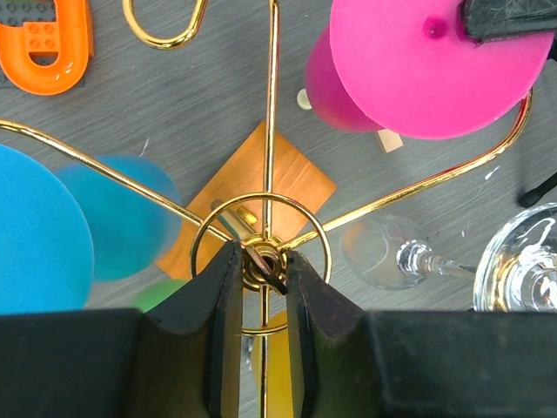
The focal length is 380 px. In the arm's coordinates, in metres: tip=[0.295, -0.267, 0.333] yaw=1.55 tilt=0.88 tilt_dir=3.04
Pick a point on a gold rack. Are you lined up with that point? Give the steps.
Gold rack: pixel (268, 244)
Spot straight below the gripper: (266, 255)
Error right in the picture ≈ 0.001 m
Error up in the picture ≈ 0.004 m
Picture right, in the arm's axes = (cos(yaw), sin(yaw)) = (cos(1.55), sin(1.55)) = (0.021, 1.000)
Picture up, in the arm's axes = (-sin(yaw), cos(yaw)) = (-1.000, 0.021)
Move = error right × picture right + error up × picture up = 0.001 × (0.021, 1.000) + 0.004 × (-1.000, 0.021) = (-0.004, 0.001) m
New position = tip + move = (0.295, -0.267) + (-0.004, 0.001) = (0.291, -0.266) m
Distance to move = √((-0.004)² + 0.001²) = 0.004 m
Lined up (within 0.02 m)? 0.004 < 0.02, so yes
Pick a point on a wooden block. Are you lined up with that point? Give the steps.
Wooden block: pixel (301, 182)
Spot straight below the gripper: (266, 255)
Error right in the picture ≈ 0.067 m
Error up in the picture ≈ 0.051 m
Picture right, in the arm's axes = (cos(yaw), sin(yaw)) = (cos(1.55), sin(1.55)) = (0.021, 1.000)
Picture up, in the arm's axes = (-sin(yaw), cos(yaw)) = (-1.000, 0.021)
Move = error right × picture right + error up × picture up = 0.067 × (0.021, 1.000) + 0.051 × (-1.000, 0.021) = (-0.050, 0.068) m
New position = tip + move = (0.295, -0.267) + (-0.050, 0.068) = (0.245, -0.199) m
Distance to move = √((-0.050)² + 0.068²) = 0.084 m
Lined up (within 0.02 m)? 0.084 ≥ 0.02, so no
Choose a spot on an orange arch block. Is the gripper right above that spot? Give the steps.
Orange arch block: pixel (61, 38)
Spot straight below the gripper: (266, 255)
Error right in the picture ≈ -0.206 m
Error up in the picture ≈ 0.210 m
Picture right, in the arm's axes = (cos(yaw), sin(yaw)) = (cos(1.55), sin(1.55)) = (0.021, 1.000)
Picture up, in the arm's axes = (-sin(yaw), cos(yaw)) = (-1.000, 0.021)
Move = error right × picture right + error up × picture up = -0.206 × (0.021, 1.000) + 0.210 × (-1.000, 0.021) = (-0.214, -0.202) m
New position = tip + move = (0.295, -0.267) + (-0.214, -0.202) = (0.081, -0.469) m
Distance to move = √((-0.214)² + (-0.202)²) = 0.294 m
Lined up (within 0.02 m)? 0.294 ≥ 0.02, so no
